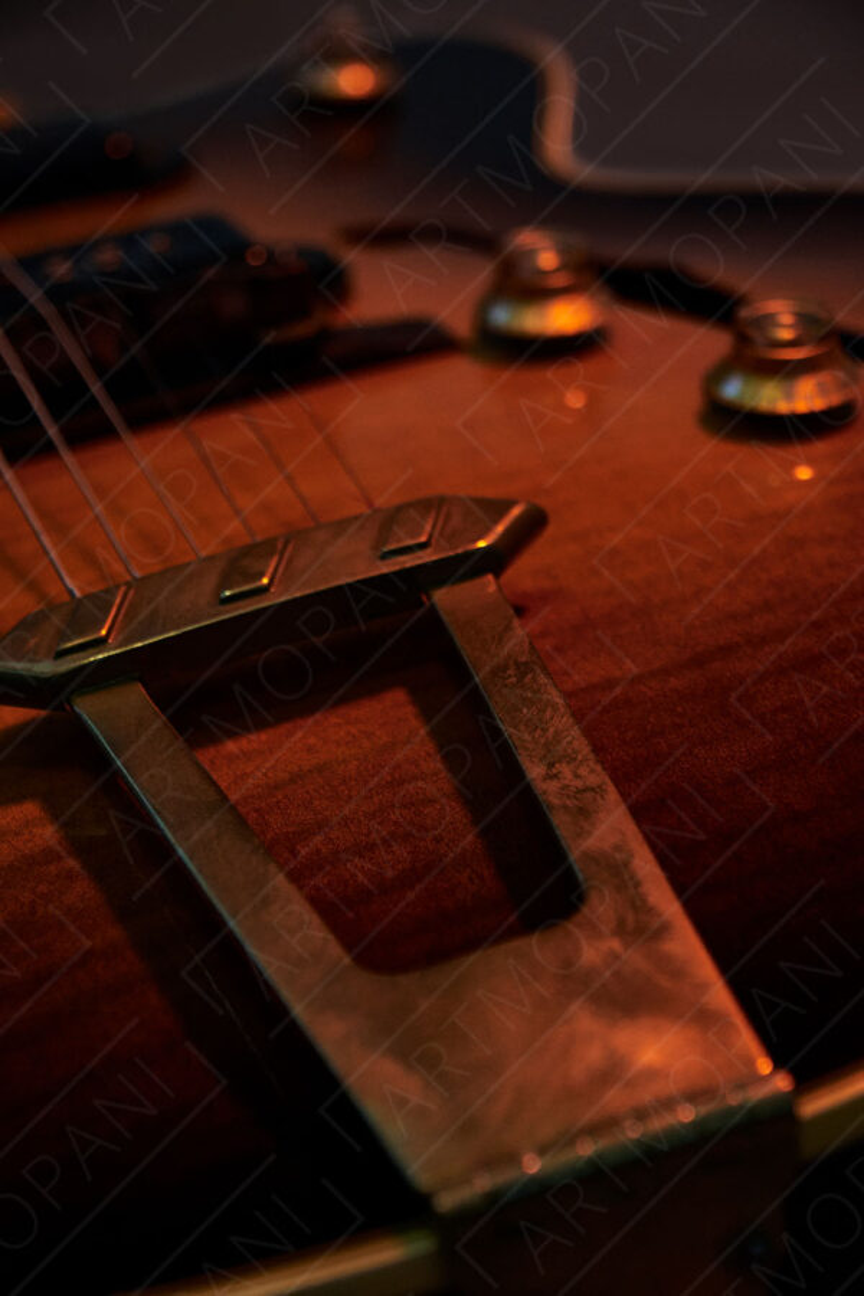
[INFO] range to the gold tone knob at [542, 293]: 35.9cm
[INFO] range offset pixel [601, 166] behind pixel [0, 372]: 8.2cm
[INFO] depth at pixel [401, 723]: 26.8cm
